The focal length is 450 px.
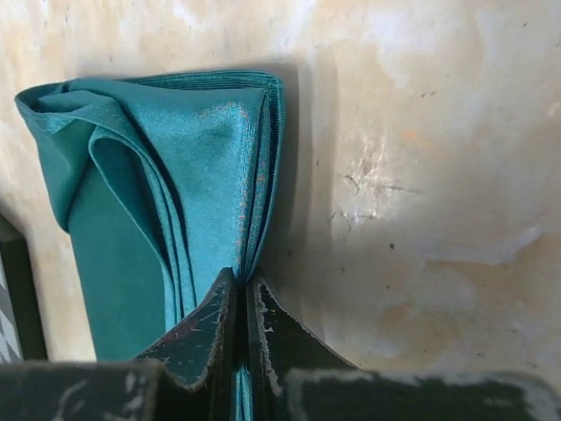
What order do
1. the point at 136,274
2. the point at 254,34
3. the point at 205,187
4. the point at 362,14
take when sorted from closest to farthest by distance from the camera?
1. the point at 362,14
2. the point at 254,34
3. the point at 205,187
4. the point at 136,274

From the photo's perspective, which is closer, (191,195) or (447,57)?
(447,57)

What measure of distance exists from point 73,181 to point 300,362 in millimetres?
174

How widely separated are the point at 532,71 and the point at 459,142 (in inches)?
0.72

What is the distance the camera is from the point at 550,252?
0.090m

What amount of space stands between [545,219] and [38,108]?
0.694ft

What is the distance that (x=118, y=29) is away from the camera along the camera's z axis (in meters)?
0.175

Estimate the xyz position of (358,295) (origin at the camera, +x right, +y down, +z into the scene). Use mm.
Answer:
(21, 23, 125)

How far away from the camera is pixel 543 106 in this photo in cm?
8.4

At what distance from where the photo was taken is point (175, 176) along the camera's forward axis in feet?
0.539

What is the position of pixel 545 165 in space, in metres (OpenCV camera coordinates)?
(0.049, -0.008, 0.087)

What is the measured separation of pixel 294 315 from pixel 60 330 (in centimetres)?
26.7

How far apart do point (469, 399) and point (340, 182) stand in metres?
0.090

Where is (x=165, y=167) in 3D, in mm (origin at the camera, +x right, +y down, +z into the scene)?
(-43, -16, 166)

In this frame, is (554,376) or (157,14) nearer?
(554,376)

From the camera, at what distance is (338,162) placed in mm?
119

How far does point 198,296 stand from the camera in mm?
175

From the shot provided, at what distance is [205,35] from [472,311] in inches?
4.31

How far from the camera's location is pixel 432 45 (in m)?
0.095

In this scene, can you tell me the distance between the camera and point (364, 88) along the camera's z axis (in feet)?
0.355

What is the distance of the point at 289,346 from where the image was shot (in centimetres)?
8.4

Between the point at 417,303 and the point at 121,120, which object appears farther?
the point at 121,120

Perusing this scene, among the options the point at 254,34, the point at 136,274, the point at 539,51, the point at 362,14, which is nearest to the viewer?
the point at 539,51
